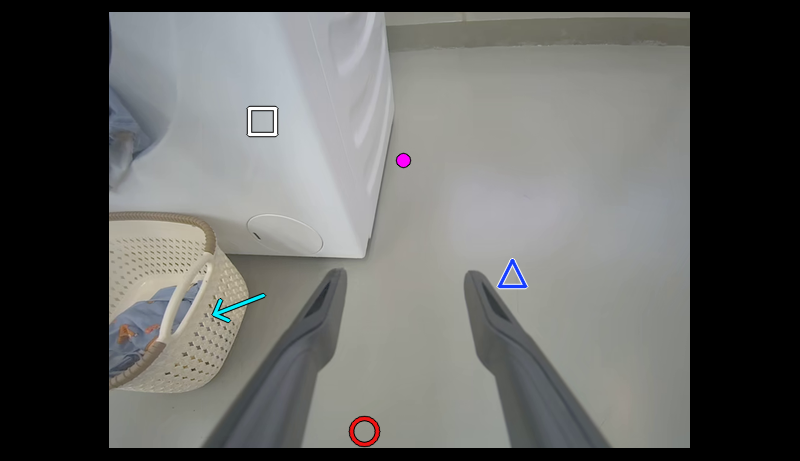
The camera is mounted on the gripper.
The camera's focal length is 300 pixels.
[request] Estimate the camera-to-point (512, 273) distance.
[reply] 42.8 cm
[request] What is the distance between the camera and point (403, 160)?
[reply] 58.9 cm
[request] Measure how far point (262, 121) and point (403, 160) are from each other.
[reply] 35.9 cm
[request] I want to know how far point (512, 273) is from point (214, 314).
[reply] 39.5 cm
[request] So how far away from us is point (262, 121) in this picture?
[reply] 25.6 cm
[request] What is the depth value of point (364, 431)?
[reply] 33.5 cm
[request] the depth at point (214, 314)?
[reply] 35.1 cm
